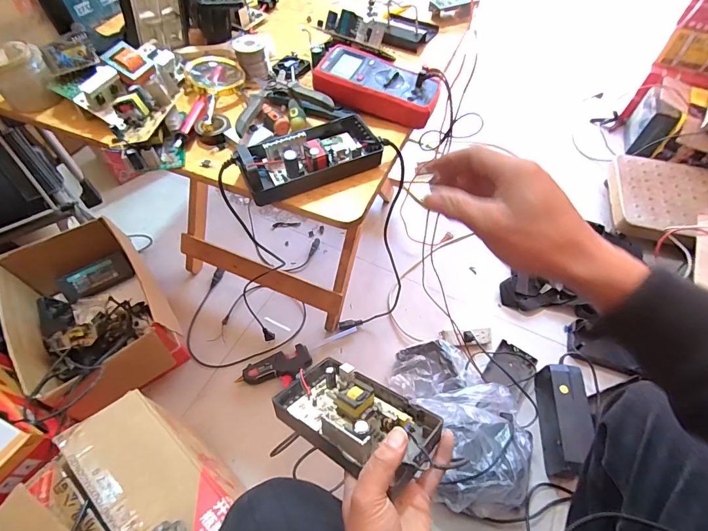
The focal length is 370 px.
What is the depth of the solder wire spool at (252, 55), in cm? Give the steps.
Edge pixels: (243, 35), (260, 81)
Real span ≈ 8.0 cm
Span in pixels = √((260 − 243)² + (81 − 35)²) = 49 px
Distance = focal length × real span / span in pixels = 370 × 8.0 / 49 = 60.4 cm
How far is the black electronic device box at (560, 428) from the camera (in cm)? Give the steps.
Edge pixels: (558, 364), (573, 478)
Real span ≈ 24.7 cm
Span in pixels = √((573 − 558)² + (478 − 364)²) = 115 px
Distance = focal length × real span / span in pixels = 370 × 24.7 / 115 = 79.5 cm
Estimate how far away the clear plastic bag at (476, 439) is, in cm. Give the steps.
Edge pixels: (430, 341), (505, 517)
Real span ≈ 41.1 cm
Span in pixels = √((505 − 430)² + (517 − 341)²) = 191 px
Distance = focal length × real span / span in pixels = 370 × 41.1 / 191 = 79.6 cm
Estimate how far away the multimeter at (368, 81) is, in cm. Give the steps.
Edge pixels: (316, 65), (433, 111)
Real span ≈ 18.6 cm
Span in pixels = √((433 − 316)² + (111 − 65)²) = 126 px
Distance = focal length × real span / span in pixels = 370 × 18.6 / 126 = 54.6 cm
